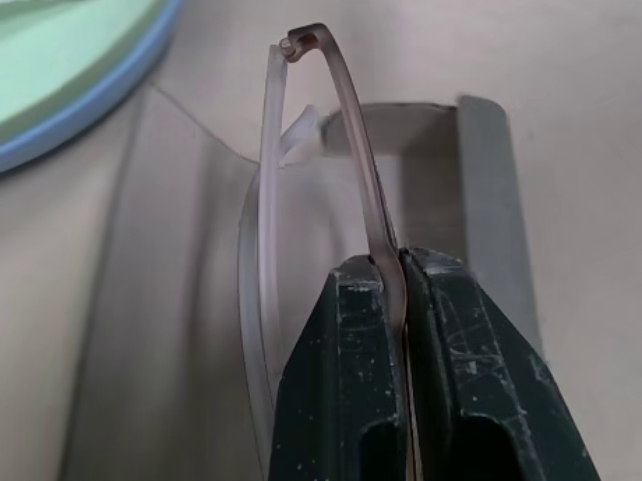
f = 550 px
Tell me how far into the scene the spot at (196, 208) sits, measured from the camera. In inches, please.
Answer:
Roughly 6.5in from the viewpoint.
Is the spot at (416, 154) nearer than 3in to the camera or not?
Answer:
no
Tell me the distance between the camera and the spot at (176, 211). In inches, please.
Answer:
Looks like 6.5in.
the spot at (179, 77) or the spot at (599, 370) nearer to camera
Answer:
The spot at (599, 370) is closer to the camera.
